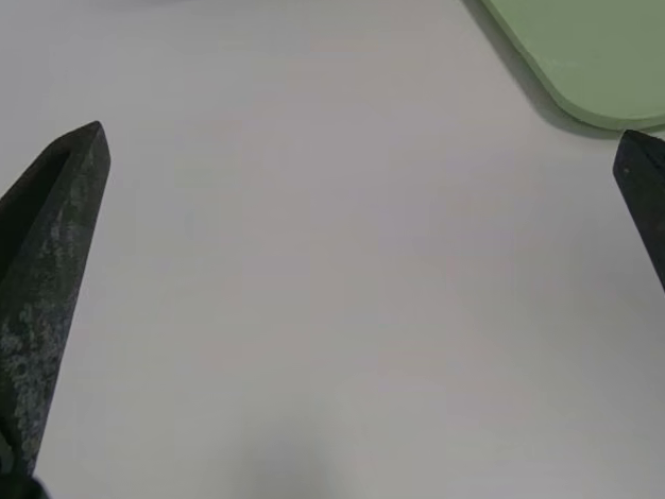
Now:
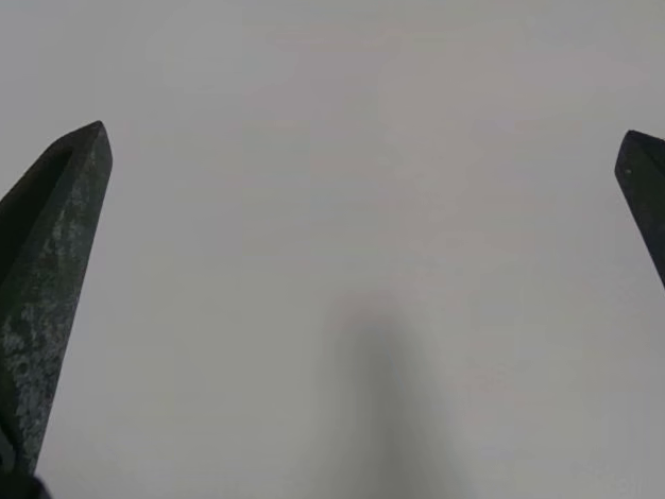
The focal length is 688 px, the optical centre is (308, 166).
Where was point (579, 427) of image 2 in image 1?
[428, 383]
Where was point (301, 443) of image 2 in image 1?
[243, 428]
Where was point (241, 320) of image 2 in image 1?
[191, 352]
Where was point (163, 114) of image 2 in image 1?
[110, 204]
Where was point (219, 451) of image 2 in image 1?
[187, 445]
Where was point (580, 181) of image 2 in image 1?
[425, 207]
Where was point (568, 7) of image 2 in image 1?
[413, 68]
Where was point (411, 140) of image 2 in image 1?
[301, 196]
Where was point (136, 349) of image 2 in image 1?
[118, 386]
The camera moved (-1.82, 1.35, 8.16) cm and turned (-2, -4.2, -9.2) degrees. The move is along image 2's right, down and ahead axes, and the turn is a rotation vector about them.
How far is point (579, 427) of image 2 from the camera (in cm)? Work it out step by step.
Same point in image 1: (428, 383)
Lens distortion: small
Without the rotation = (428, 383) rotated by (2, 4.2, 9.2) degrees = (444, 380)
Disparity in x = 444 - 579 = -135 px
Pixels from centre = 444 - 308 = 136 px
Depth = (focal length * move right - pixels from centre * move ahead) / disparity = (688 * (-1.82) - 136 * 8.16) / (-135) = (-1252.16 - 1109.76) / (-135) = -2361.92 / (-135) = 17.5 cm
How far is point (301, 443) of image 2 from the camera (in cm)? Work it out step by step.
Same point in image 1: (243, 428)
Lens distortion: small
Without the rotation = (243, 428) rotated by (2, 4.2, 9.2) degrees = (256, 390)
Disparity in y = 390 - 443 = -53 px
Pixels from centre = 390 - 166 = 224 px
Depth = (focal length * move down - pixels from centre * move ahead) / disparity = (688 * 1.35 - 224 * 8.16) / (-53) = (928.8 - 1827.84) / (-53) = -899.04 / (-53) = 17.0 cm
